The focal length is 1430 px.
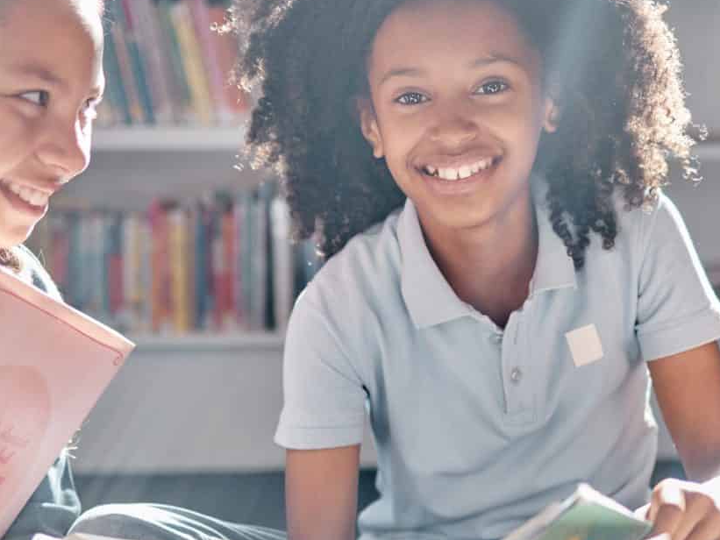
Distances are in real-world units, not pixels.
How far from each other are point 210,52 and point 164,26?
10cm

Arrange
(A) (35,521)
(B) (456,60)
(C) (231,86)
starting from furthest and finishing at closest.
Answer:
(C) (231,86)
(B) (456,60)
(A) (35,521)

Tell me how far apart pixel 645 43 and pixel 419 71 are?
30 centimetres

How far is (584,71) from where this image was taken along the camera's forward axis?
1.53m

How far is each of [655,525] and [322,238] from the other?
673mm

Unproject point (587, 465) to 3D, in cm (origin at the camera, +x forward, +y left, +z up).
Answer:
(134, -22, -19)

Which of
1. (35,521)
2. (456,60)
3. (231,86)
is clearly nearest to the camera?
(35,521)

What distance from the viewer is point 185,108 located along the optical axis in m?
2.78

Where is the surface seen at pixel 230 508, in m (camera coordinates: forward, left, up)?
(2.58, 0.24, -0.43)

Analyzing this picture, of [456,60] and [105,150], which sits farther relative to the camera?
[105,150]

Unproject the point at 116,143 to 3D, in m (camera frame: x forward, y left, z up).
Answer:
(2.75, 0.46, 0.24)

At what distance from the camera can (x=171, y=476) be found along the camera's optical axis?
290 cm

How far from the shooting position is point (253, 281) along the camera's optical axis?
9.27ft

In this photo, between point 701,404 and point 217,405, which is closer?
point 701,404

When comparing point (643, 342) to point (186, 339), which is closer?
point (643, 342)

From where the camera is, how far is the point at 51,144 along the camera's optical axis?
3.76 ft

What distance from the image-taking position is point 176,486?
9.18 feet

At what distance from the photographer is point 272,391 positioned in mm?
2885

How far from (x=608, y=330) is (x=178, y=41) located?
160 cm

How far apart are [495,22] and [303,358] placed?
382 mm

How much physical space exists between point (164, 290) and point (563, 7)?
1.48m

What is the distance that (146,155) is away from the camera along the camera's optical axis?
3.08 metres

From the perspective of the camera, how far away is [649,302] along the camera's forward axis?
1.35m
